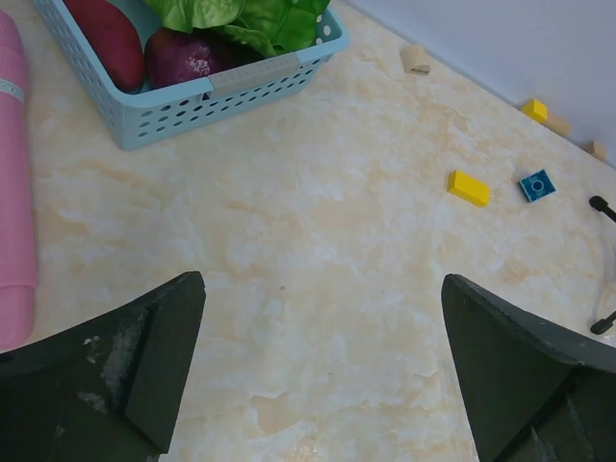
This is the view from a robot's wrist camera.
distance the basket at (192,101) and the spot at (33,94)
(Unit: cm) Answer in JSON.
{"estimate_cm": 12.7}
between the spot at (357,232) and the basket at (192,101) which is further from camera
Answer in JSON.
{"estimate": "spot at (357,232)"}
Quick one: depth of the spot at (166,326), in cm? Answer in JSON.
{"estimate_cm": 11.6}
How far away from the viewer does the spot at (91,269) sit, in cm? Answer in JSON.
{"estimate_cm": 29.9}
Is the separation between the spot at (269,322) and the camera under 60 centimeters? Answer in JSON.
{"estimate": true}
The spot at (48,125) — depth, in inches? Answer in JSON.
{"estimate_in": 12.6}
